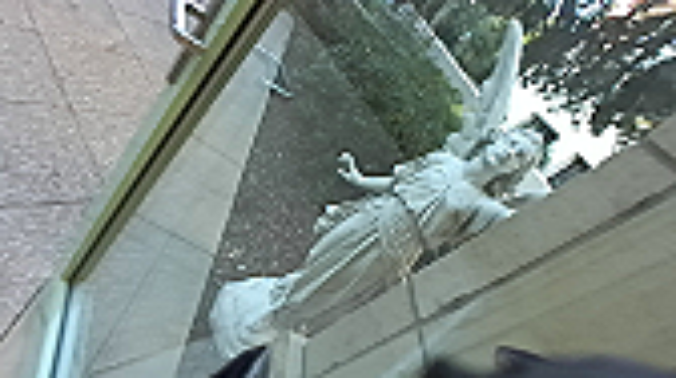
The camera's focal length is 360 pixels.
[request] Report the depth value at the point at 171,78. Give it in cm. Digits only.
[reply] 74.1
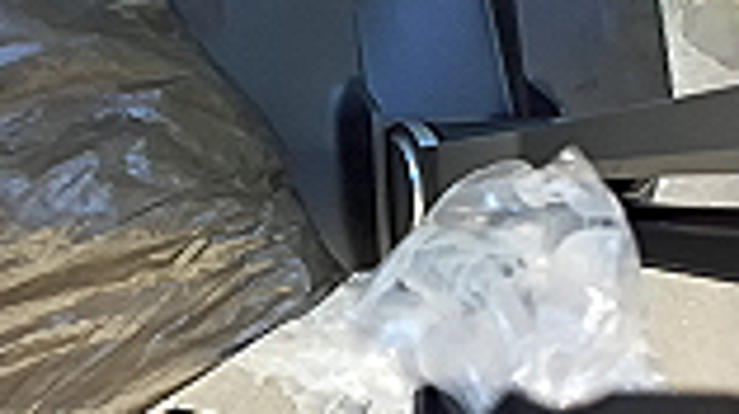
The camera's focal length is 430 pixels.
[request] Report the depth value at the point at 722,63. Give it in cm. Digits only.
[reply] 120.1
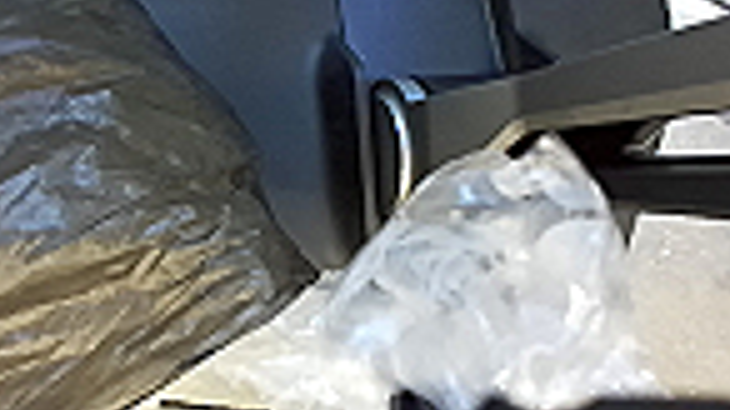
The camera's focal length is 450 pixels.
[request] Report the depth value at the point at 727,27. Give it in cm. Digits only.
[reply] 17.1
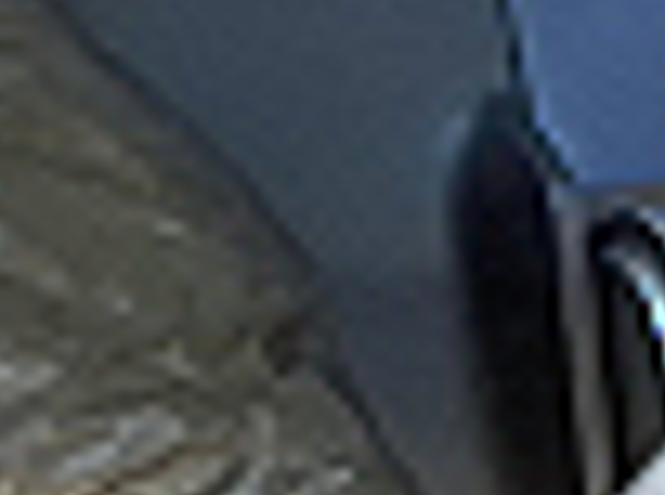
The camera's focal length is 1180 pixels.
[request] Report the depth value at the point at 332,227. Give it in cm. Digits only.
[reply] 41.1
